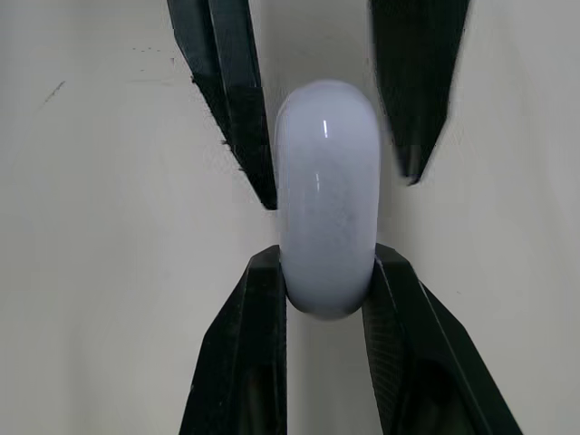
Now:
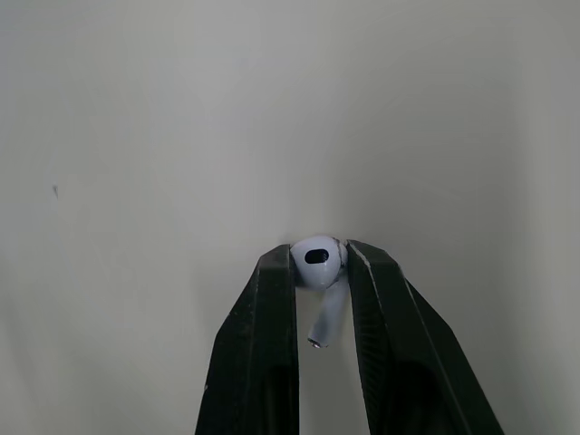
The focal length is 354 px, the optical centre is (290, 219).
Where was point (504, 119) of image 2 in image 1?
out of view
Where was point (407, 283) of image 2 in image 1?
on the gripper
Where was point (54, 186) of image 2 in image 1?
out of view
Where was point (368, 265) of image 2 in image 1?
on the gripper
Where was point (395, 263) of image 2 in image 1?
on the gripper
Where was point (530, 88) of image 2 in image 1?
out of view
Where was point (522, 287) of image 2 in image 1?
out of view
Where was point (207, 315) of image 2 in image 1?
out of view
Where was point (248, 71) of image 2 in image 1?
out of view
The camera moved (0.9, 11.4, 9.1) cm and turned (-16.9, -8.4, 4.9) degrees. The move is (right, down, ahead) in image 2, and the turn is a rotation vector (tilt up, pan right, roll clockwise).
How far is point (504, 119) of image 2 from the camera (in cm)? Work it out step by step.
Same point in image 1: out of view, so can't triangulate
Depth ≈ 9.1 cm
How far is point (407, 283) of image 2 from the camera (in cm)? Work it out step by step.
Same point in image 1: it moves with the camera, so can't triangulate
Depth ≈ 7.3 cm
